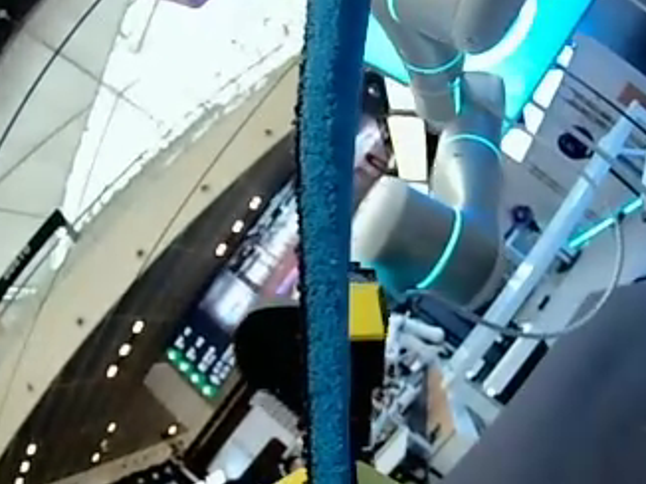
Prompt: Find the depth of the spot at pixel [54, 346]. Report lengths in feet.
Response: 16.2 feet

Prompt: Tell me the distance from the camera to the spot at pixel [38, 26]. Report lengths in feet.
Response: 10.4 feet

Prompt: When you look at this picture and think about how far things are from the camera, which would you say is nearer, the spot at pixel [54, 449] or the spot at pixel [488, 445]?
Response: The spot at pixel [488, 445]

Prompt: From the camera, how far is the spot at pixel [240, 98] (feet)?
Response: 18.7 feet

